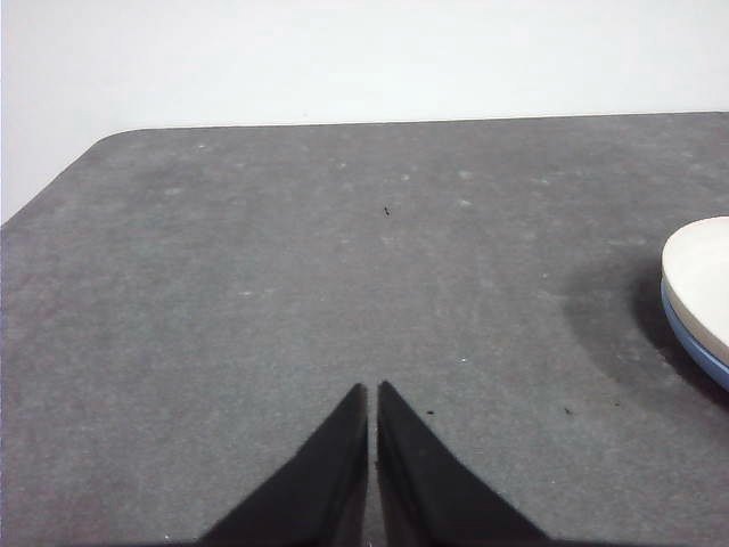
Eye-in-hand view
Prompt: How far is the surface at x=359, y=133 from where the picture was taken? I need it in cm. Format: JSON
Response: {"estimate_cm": 66.9}

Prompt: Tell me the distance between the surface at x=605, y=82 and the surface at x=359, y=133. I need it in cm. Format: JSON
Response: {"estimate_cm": 34.3}

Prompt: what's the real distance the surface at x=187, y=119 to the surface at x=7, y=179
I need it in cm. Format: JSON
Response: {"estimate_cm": 26.0}

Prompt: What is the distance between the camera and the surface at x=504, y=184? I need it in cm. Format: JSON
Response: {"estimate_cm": 53.0}

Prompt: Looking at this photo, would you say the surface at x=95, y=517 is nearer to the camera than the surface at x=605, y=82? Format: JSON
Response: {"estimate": true}

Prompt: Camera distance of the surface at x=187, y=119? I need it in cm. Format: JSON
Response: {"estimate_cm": 68.1}

